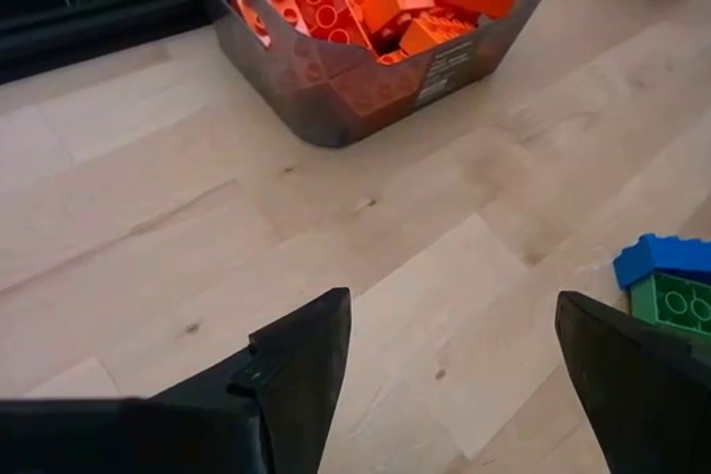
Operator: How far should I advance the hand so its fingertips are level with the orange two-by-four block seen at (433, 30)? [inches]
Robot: Looks like 7.5 inches.
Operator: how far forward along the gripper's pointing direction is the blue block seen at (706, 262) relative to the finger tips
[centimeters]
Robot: Estimated 13.1 centimeters.
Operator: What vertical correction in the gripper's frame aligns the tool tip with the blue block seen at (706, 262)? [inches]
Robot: Move 1.6 inches down.
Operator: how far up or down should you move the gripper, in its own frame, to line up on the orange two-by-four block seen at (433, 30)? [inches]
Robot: The gripper should go 3.5 inches up.
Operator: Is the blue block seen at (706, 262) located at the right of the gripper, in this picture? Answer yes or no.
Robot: yes
